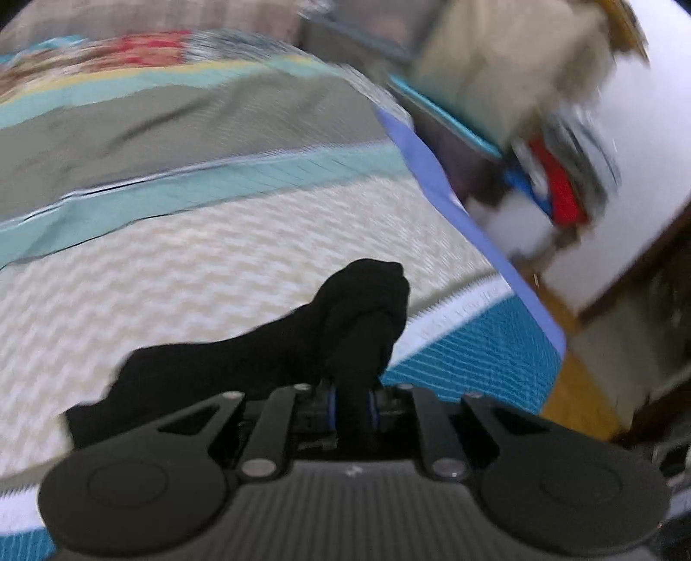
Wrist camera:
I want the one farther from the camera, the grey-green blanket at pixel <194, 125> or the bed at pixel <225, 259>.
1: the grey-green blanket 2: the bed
1
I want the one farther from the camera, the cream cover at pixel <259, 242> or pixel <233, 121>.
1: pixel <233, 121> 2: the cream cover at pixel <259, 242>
1
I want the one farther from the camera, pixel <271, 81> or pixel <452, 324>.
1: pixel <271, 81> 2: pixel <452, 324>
1
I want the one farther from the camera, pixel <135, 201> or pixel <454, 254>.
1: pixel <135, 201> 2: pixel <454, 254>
2
